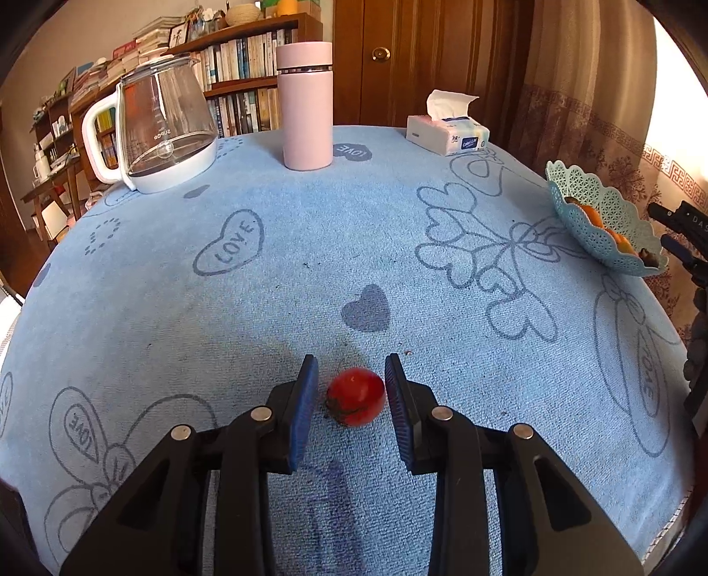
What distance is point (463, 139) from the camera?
36.3 cm

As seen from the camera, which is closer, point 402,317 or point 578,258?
point 402,317

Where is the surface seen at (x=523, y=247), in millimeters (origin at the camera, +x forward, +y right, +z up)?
(221, 164, 42)

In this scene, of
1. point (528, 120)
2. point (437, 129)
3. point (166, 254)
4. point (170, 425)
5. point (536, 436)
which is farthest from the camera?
point (528, 120)

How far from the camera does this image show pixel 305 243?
8.24 inches

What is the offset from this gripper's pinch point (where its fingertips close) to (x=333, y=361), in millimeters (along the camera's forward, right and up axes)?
(14, -10, -3)

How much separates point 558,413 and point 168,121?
49.2cm

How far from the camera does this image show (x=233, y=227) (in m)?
0.22

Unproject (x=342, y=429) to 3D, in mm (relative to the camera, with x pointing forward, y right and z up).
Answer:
(119, -4, -66)

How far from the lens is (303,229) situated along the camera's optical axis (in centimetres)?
22.1

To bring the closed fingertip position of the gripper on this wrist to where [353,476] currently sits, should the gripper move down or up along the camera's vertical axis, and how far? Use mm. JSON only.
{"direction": "down", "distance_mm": 48}

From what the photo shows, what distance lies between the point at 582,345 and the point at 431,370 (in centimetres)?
13.0

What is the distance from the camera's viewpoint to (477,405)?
126 millimetres

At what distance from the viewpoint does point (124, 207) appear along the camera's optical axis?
0.828 ft

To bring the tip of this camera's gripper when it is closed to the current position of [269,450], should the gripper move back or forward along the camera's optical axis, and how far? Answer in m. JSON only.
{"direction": "back", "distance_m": 0.063}

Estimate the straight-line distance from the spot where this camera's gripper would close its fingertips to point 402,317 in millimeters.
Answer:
51

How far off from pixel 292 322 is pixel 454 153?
37.7 cm

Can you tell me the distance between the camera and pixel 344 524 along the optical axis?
0.279 feet

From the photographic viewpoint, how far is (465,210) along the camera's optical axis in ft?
0.83

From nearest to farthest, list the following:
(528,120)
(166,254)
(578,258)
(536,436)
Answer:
(536,436), (166,254), (578,258), (528,120)

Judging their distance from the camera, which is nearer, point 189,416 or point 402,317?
point 189,416

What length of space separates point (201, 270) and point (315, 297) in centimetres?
9.4

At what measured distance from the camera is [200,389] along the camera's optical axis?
0.413 ft

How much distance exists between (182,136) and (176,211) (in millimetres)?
131

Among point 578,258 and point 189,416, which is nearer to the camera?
point 189,416

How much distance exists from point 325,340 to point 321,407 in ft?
0.13

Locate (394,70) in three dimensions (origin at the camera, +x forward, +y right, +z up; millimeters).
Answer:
(844, 178, 921)
